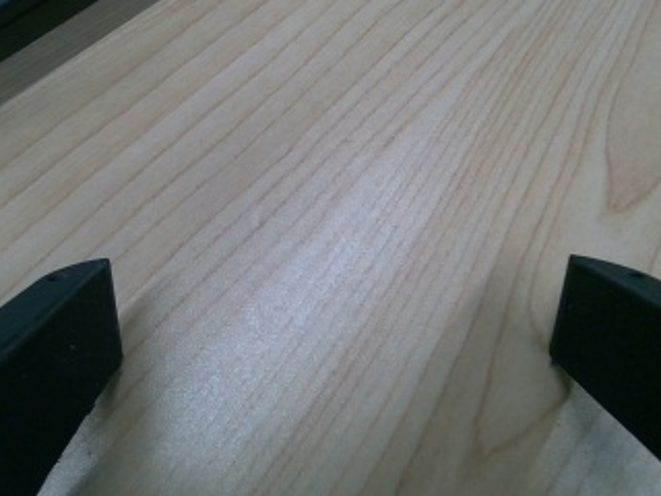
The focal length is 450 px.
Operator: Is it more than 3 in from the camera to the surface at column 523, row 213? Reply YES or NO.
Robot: YES
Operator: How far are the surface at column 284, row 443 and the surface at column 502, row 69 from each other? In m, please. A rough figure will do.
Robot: 0.12 m
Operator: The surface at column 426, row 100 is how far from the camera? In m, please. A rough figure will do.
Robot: 0.13 m
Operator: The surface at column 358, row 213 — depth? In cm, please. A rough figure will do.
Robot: 11 cm
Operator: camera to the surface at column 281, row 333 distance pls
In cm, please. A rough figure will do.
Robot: 9 cm
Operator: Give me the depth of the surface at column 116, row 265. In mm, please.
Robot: 99 mm
